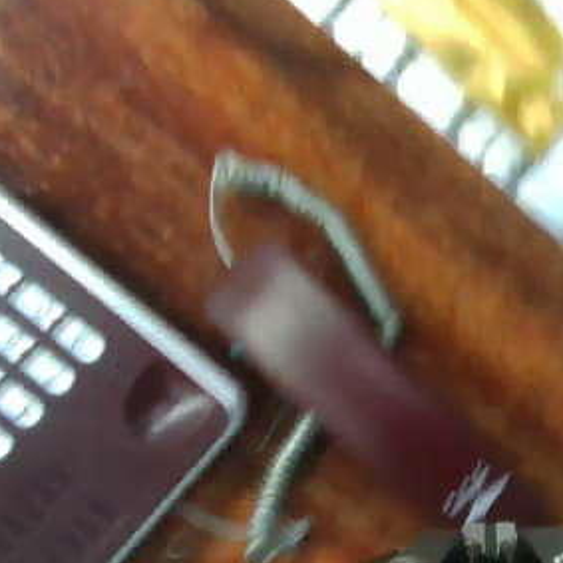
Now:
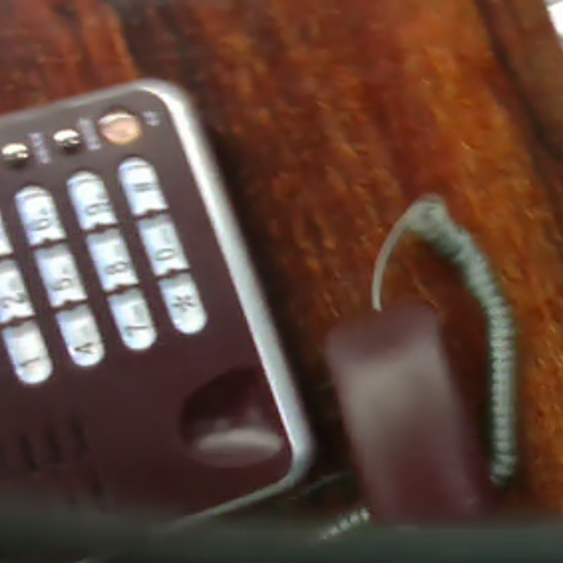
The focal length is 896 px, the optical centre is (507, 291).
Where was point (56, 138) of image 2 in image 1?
out of view
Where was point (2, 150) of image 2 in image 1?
out of view
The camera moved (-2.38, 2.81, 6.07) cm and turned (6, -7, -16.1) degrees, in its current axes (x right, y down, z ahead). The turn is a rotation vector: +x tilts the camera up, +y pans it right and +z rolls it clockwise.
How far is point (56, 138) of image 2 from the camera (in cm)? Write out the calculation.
Same point in image 1: out of view, so can't triangulate
Estimated depth ≈ 33.0 cm
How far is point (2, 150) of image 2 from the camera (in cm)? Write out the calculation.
Same point in image 1: out of view, so can't triangulate
Estimated depth ≈ 32.5 cm
